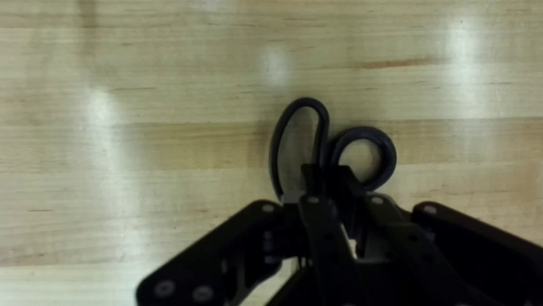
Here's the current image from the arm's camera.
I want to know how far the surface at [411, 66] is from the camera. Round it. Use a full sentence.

Seen from the camera, the surface at [411, 66] lies at a depth of 7 inches.

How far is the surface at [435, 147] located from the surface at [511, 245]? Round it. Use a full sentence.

The straight-line distance between the surface at [435, 147] and the surface at [511, 245] is 4 inches.

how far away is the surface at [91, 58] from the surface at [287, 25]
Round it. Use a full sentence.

A string stretched from the surface at [287, 25] to the surface at [91, 58] would measure 4 inches.

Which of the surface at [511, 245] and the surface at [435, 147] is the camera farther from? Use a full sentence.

Depth comparison of the surface at [511, 245] and the surface at [435, 147]: the farther is the surface at [435, 147].

